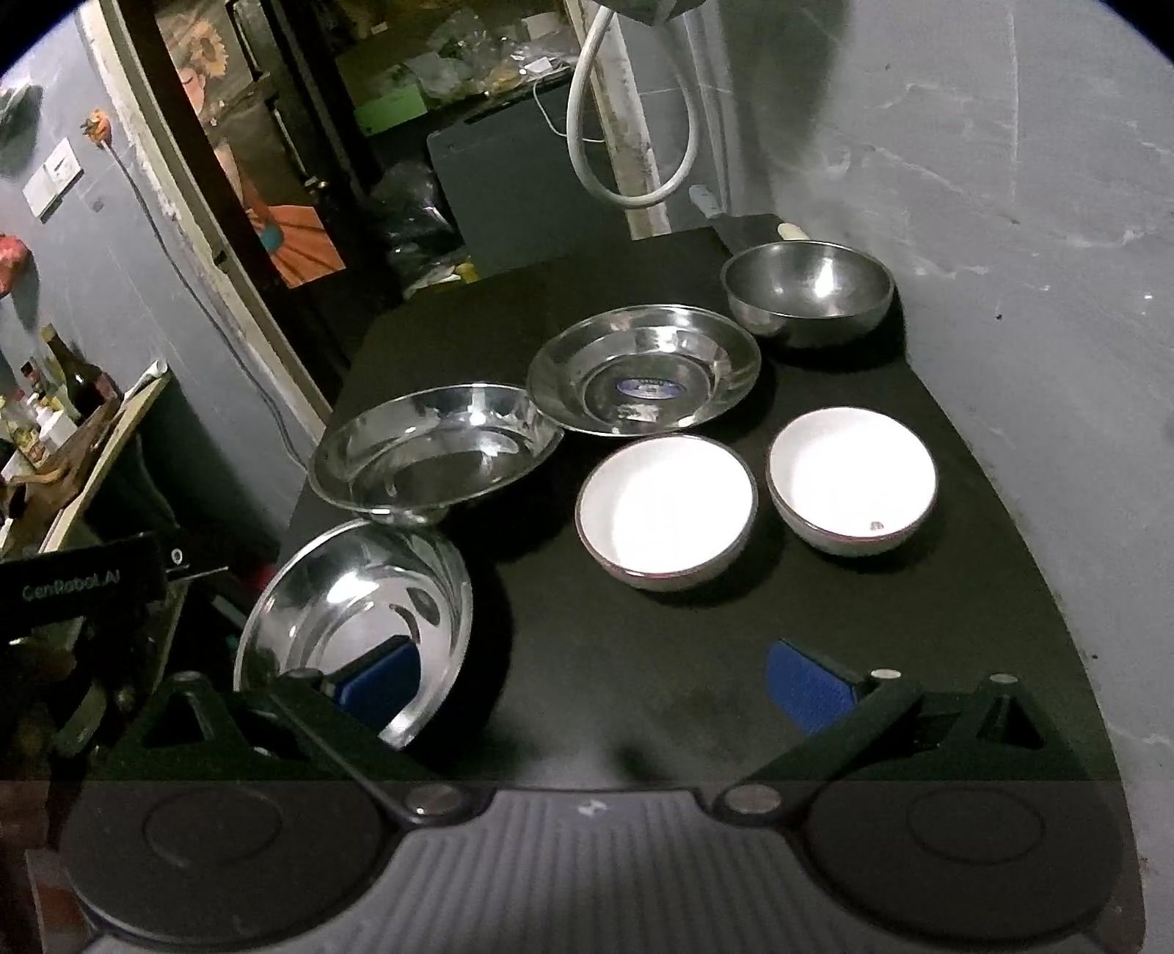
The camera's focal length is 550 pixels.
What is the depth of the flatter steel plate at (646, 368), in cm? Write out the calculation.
Actual size: about 15.3 cm
Edge pixels: (526, 385), (759, 355)
Apparent size = sqrt((759 - 526)^2 + (385 - 355)^2) = 235 px
Depth = focal length * actual size / apparent size = 550 * 15.3 / 235 = 35.8 cm
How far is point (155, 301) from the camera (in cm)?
69.6
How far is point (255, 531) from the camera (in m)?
1.149
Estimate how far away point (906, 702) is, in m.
0.073
